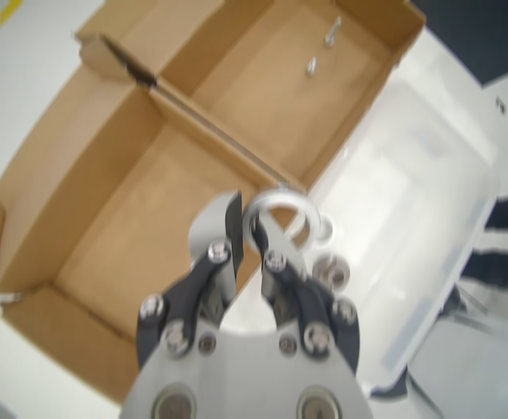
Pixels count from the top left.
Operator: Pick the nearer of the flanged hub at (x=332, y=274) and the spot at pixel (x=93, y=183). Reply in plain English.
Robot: The spot at pixel (x=93, y=183), by the look of it.
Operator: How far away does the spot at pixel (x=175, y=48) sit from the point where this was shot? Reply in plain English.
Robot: Around 0.208 meters.
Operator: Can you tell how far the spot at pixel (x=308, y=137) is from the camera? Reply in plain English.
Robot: 0.283 meters, roughly.
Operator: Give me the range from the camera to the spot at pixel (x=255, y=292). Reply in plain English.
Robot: 0.273 meters, roughly.
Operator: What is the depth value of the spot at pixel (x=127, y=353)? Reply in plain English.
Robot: I'd say 0.241 meters.
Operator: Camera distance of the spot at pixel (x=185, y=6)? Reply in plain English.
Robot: 0.230 meters, roughly.
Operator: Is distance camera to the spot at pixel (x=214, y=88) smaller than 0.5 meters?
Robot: yep
